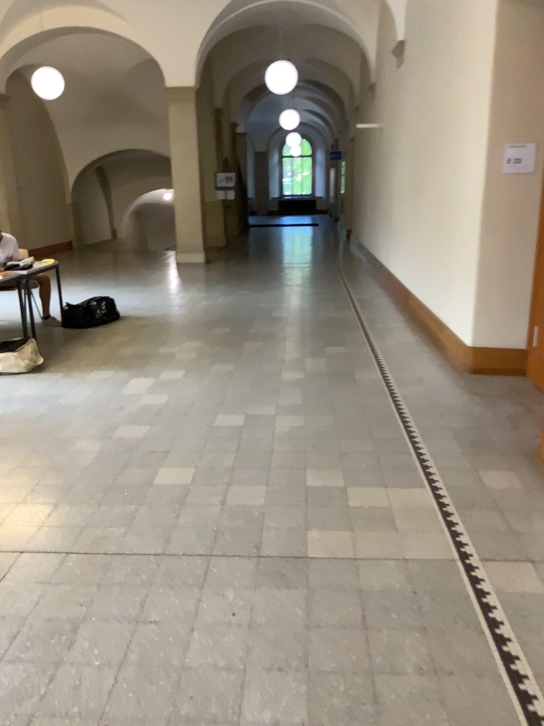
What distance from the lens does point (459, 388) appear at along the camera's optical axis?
14.5 ft

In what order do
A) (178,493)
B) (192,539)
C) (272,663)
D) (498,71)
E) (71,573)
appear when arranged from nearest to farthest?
(272,663)
(71,573)
(192,539)
(178,493)
(498,71)

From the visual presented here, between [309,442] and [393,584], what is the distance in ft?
4.41

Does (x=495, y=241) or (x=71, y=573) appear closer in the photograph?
(x=71, y=573)

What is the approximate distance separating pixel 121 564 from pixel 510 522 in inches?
67.2

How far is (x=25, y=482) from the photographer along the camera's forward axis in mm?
3109

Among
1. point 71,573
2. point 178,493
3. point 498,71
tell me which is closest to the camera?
point 71,573

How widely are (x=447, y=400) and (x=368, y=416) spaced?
66 centimetres

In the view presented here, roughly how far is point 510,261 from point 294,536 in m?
2.99

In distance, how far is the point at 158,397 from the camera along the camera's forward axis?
4.34 metres

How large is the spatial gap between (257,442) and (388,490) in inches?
35.4

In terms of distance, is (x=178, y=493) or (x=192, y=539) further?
(x=178, y=493)

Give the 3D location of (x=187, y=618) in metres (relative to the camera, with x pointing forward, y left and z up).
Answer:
(2.12, 0.30, -0.93)

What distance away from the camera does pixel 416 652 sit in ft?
6.42

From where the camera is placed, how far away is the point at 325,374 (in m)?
4.76

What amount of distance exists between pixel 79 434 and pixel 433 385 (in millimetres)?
2518

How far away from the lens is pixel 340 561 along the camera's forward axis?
244 centimetres

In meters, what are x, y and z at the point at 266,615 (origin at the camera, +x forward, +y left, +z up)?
(2.13, 0.02, -0.93)

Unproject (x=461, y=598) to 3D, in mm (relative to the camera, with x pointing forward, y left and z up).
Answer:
(2205, -703, -895)

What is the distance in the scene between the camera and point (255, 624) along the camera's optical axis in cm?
209

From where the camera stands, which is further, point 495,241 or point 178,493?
point 495,241

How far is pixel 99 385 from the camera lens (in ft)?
15.0

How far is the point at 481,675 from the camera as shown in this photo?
1.86 m
